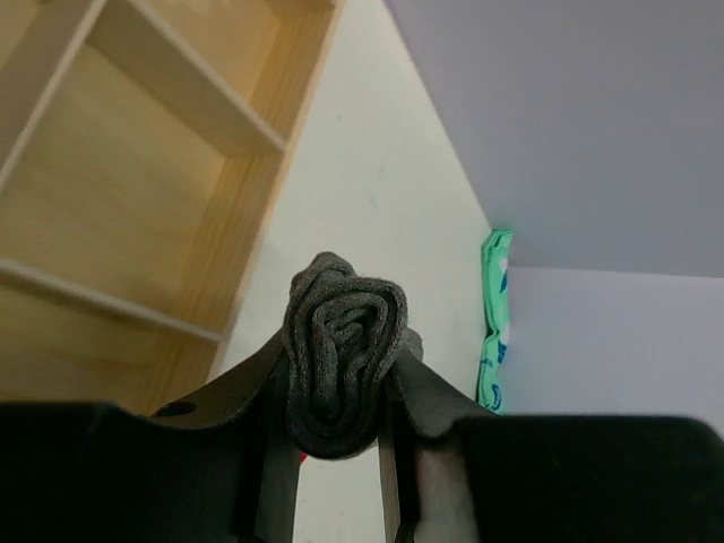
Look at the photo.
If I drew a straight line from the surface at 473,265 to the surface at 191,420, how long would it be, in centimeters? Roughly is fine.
68cm
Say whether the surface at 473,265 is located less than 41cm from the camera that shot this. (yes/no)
no
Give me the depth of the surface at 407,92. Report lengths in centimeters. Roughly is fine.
47cm
